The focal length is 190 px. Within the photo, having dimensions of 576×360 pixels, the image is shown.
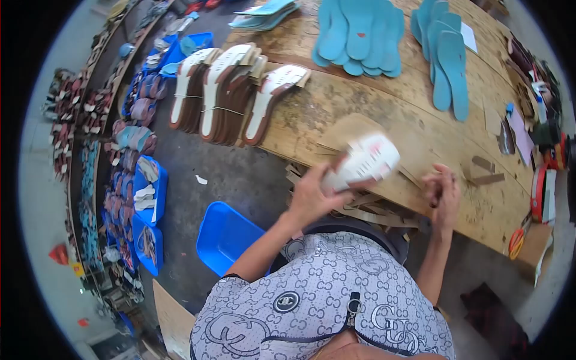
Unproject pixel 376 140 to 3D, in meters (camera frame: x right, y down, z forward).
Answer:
(0.136, -0.070, 0.307)

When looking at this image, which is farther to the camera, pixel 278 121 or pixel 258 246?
pixel 278 121

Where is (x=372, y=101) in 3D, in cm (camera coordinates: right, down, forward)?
(16.6, -18.4, 38.1)

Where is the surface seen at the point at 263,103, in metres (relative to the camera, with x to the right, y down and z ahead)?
(-0.086, -0.174, 0.392)

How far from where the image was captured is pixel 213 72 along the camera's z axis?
312mm

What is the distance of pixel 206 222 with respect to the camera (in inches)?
45.61

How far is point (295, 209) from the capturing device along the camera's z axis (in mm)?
351

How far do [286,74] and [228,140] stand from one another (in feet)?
0.715

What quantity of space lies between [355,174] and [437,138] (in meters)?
0.253

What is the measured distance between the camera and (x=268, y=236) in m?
0.351

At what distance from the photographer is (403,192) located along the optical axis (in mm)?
368

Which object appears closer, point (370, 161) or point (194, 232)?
point (370, 161)

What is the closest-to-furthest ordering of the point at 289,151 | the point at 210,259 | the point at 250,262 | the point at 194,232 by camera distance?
the point at 250,262 < the point at 289,151 < the point at 210,259 < the point at 194,232

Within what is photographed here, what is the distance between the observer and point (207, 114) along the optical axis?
352 millimetres

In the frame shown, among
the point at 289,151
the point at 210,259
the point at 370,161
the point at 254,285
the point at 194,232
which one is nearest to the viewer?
the point at 254,285

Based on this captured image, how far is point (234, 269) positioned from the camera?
338 mm

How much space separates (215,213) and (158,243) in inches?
40.50

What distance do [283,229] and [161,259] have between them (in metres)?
2.065

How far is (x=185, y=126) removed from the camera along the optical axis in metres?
0.391

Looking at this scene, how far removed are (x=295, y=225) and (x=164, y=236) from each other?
76.28 inches

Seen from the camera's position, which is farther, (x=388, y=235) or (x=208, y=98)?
(x=388, y=235)

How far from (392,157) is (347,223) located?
0.735ft

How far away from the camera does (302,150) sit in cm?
41.2
